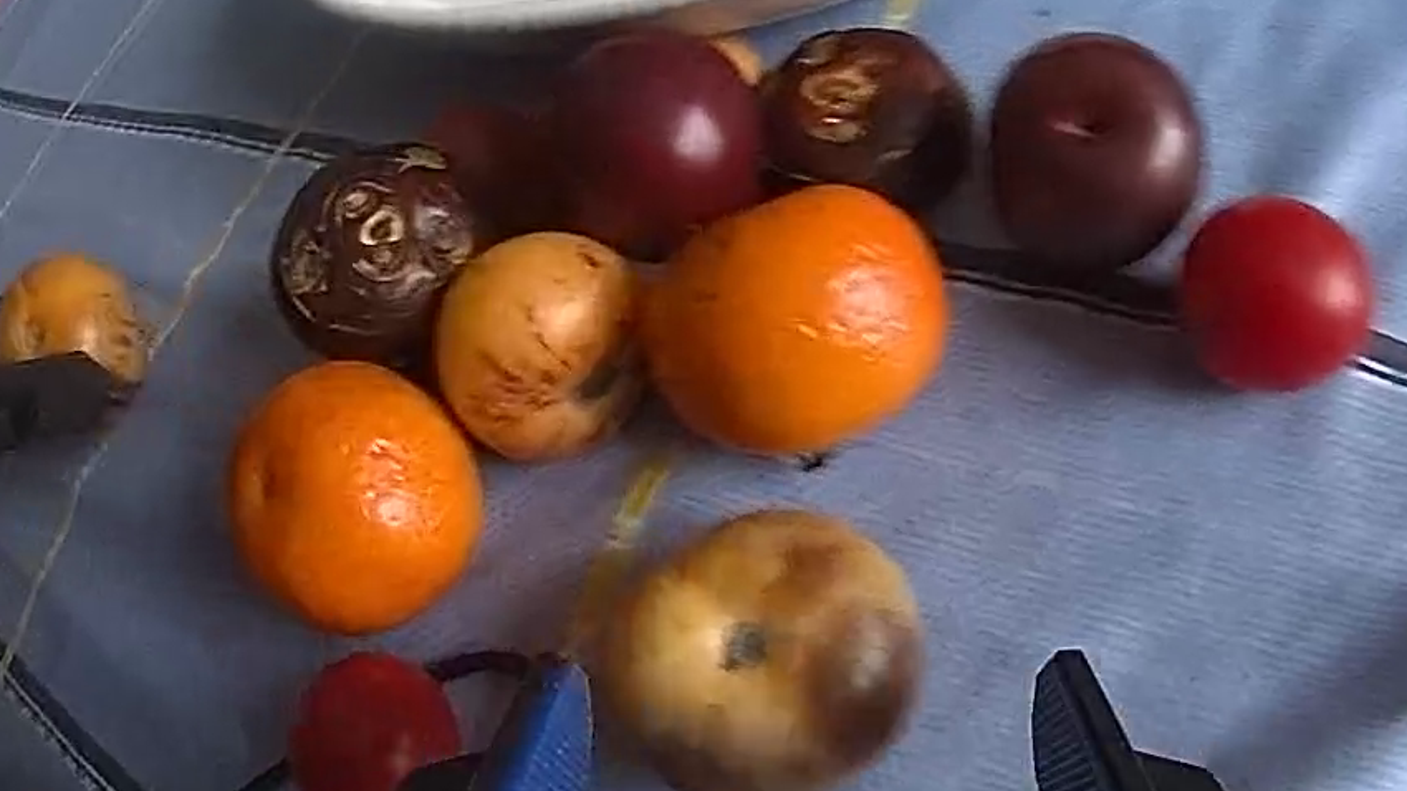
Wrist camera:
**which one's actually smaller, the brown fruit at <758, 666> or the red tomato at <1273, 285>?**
the red tomato

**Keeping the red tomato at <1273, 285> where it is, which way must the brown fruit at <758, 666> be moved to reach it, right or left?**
right

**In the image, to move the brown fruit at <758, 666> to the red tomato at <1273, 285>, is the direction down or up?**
up

